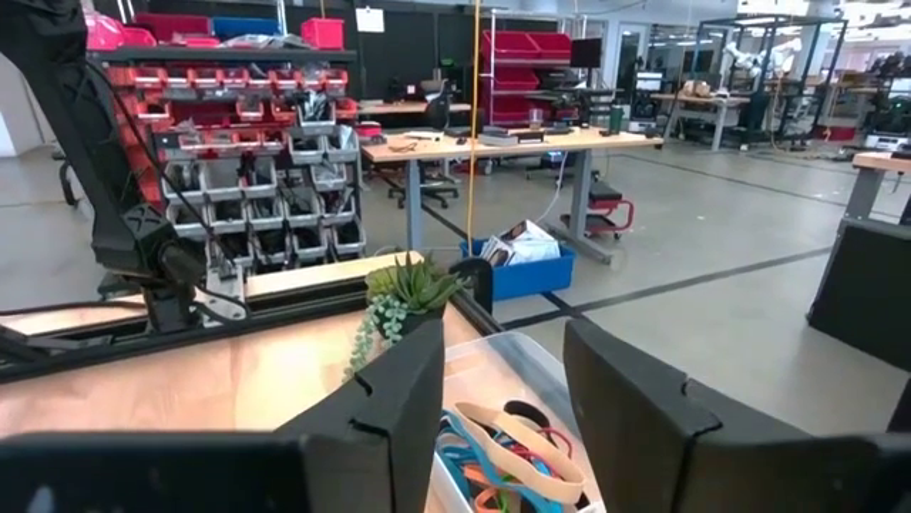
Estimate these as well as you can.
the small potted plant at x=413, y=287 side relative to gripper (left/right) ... left
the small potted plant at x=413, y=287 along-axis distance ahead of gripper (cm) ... 40
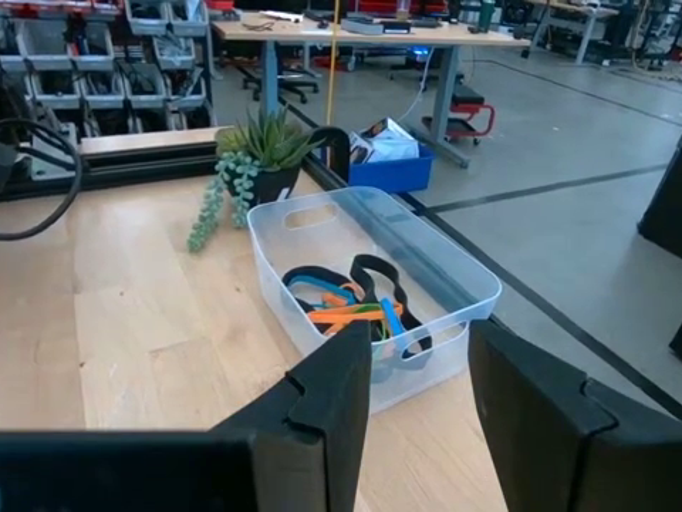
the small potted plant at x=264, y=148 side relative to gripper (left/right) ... left
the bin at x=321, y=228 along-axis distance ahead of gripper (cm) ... 35
